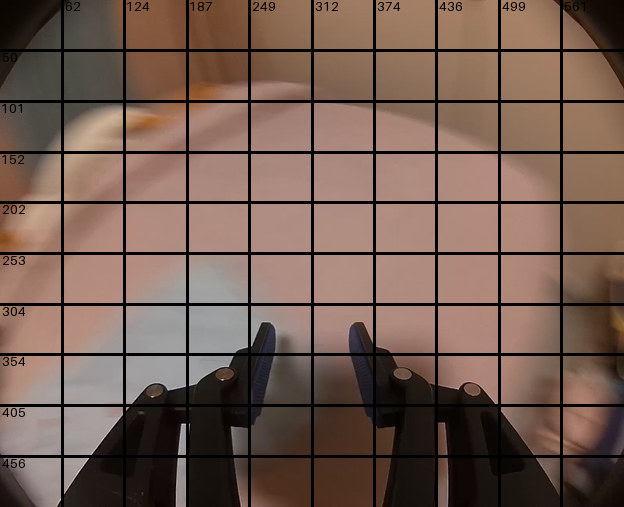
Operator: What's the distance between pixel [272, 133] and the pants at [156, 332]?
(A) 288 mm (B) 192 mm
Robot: A
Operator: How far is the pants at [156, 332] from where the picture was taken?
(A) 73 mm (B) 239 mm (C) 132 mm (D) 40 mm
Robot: C
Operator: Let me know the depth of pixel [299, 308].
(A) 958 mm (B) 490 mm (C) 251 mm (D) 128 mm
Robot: D
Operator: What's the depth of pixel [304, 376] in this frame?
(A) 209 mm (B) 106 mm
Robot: B
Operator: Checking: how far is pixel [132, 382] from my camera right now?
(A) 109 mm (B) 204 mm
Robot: A
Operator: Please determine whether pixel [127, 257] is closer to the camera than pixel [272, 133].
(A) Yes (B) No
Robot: A
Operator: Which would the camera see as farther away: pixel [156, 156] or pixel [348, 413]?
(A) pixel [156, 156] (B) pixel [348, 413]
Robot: A
